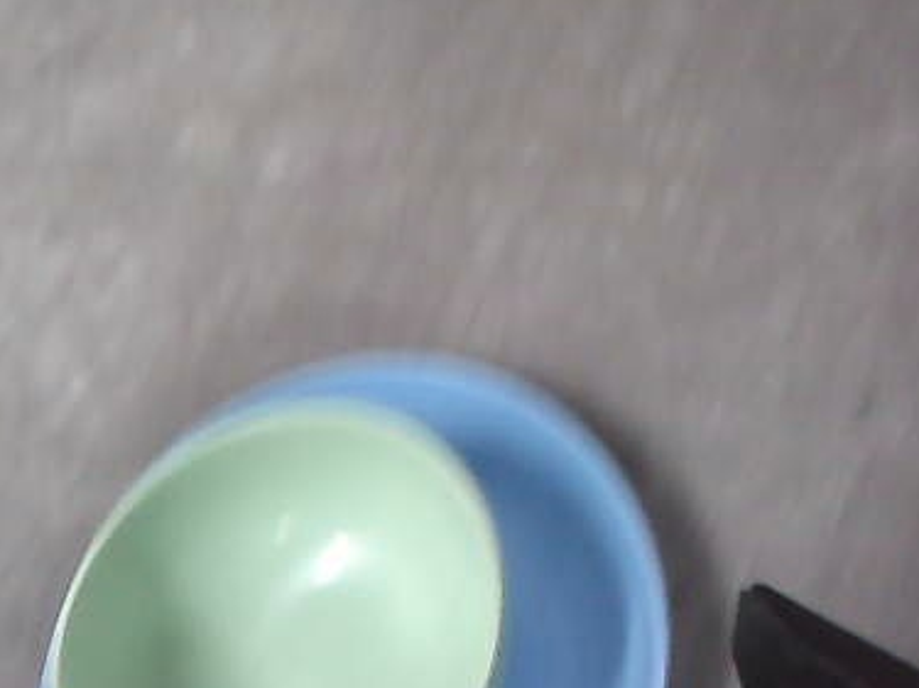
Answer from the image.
[request] Compute the x-y correction (gripper frame, no approach) needed to point the gripper at the bowl @ (278, 635).
[reply] Move the gripper 1.7 cm left and 14.0 cm down.
[request] Based on this wrist cam shot, is the plate @ (582, 608) left of where the TCP is now?
[reply] No
